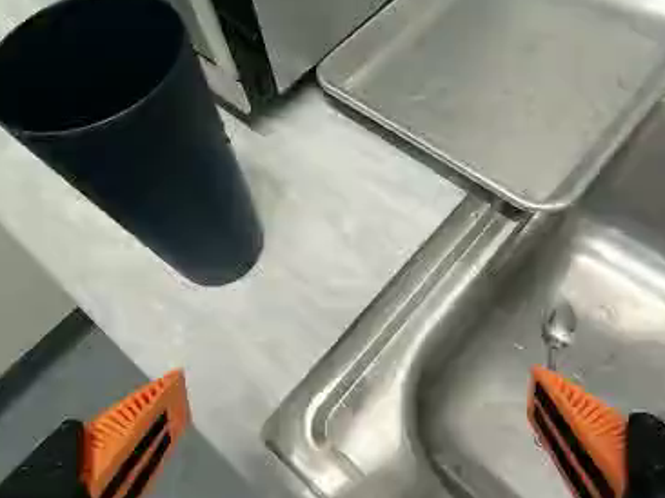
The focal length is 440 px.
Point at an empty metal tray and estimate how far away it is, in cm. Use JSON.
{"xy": [518, 53], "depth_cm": 39.0}
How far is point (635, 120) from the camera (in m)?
0.32
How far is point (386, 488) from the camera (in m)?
0.27
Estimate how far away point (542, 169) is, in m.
0.34
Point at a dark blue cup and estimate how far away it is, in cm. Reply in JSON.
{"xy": [149, 144], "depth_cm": 18.8}
